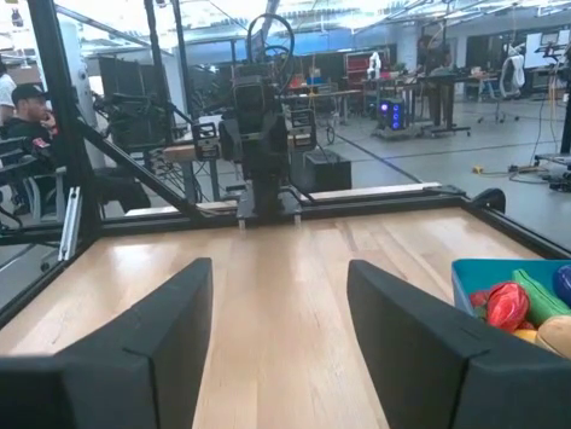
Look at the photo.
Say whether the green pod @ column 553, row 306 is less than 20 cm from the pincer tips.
no
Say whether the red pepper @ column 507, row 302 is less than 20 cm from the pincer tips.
no
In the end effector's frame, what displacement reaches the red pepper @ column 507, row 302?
20.4 cm right; 12.4 cm down; 17.7 cm forward
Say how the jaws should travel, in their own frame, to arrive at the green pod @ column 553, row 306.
25.1 cm right; 13.3 cm down; 18.6 cm forward
